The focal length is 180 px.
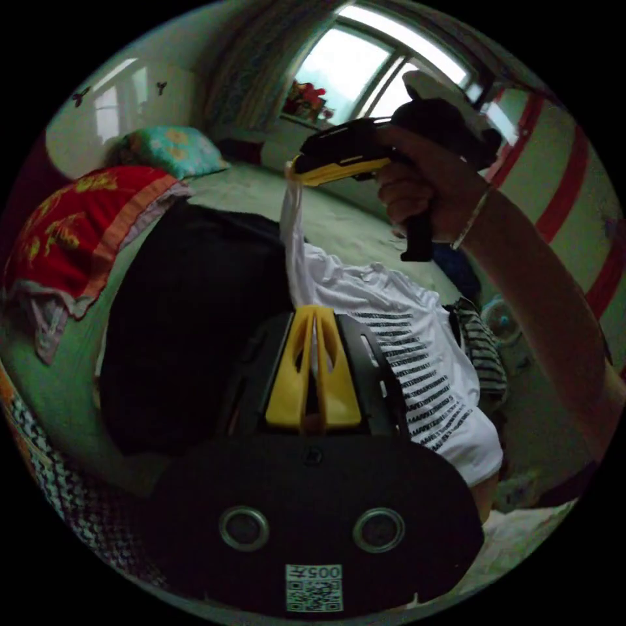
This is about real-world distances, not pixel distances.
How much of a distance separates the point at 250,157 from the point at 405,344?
6.163ft

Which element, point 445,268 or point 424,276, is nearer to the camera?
point 424,276

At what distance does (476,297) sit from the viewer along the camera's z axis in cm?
132.4

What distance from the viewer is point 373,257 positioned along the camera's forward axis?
837 millimetres

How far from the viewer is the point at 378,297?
1.901ft

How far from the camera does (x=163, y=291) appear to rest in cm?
18.8

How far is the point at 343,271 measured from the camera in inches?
21.68

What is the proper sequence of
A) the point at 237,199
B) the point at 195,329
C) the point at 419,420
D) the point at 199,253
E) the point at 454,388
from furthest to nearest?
the point at 237,199 → the point at 454,388 → the point at 419,420 → the point at 199,253 → the point at 195,329

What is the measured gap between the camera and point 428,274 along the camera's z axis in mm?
1134

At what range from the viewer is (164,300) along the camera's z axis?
0.185 metres

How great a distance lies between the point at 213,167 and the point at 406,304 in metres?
1.261

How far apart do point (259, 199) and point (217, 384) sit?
882 millimetres

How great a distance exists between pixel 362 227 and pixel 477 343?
38.45 inches

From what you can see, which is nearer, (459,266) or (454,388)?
(454,388)

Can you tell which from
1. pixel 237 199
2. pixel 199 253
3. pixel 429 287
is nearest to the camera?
pixel 199 253

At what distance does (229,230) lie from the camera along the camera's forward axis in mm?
301

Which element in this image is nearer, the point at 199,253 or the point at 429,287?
the point at 199,253

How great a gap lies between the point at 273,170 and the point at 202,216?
154.2 cm

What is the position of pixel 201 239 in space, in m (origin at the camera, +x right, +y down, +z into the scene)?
(-0.191, -0.129, 0.255)

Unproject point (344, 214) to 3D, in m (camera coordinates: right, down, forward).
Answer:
(0.198, -0.729, 1.183)

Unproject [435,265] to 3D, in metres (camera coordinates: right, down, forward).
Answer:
(1.147, -0.499, 1.521)

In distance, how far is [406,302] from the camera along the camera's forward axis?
66.8 cm
